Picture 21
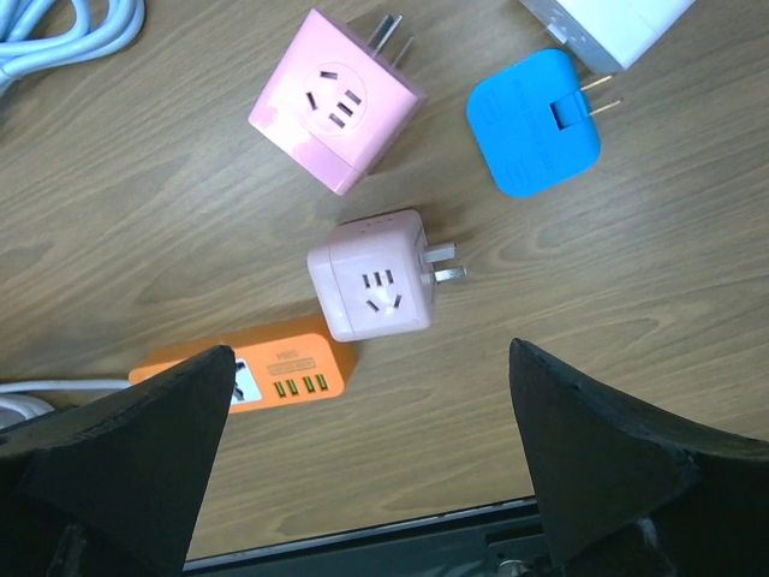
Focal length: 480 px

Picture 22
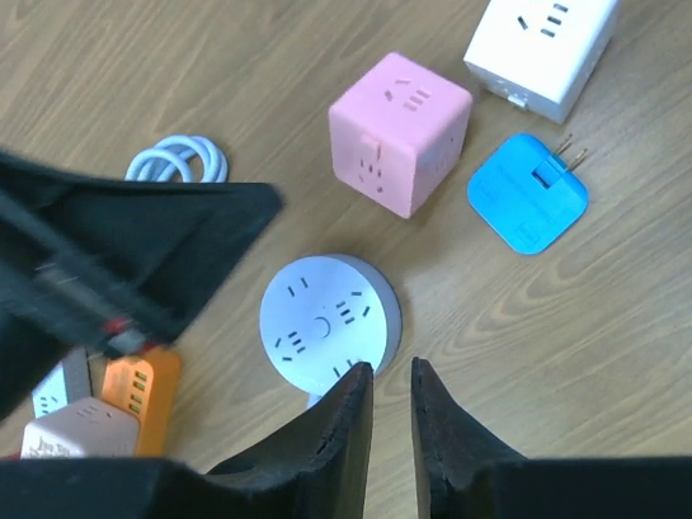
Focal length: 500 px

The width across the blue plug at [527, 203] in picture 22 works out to 6.5 cm.
